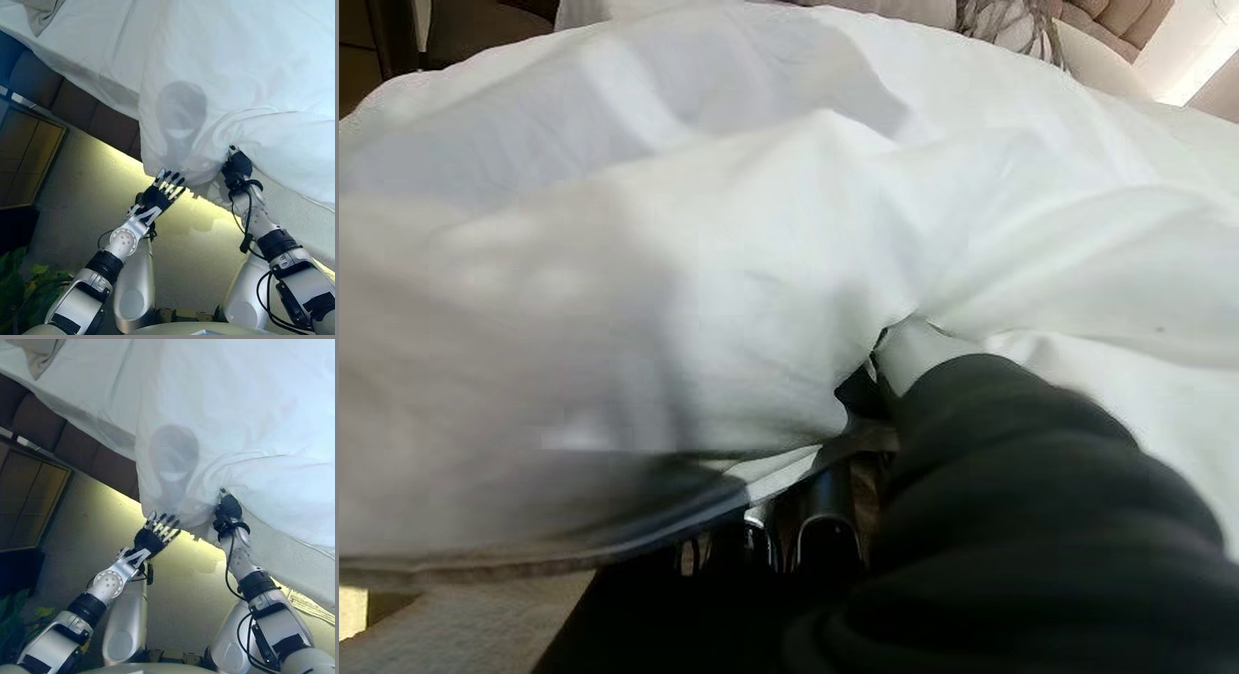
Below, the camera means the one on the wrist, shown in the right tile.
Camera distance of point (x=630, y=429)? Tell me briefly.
Its depth is about 66mm.
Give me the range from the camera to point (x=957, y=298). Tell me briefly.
83mm or so.
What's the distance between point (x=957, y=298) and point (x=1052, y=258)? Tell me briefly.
About 20mm, straight-line.
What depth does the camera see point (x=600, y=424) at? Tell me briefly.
I'd estimate 65mm.
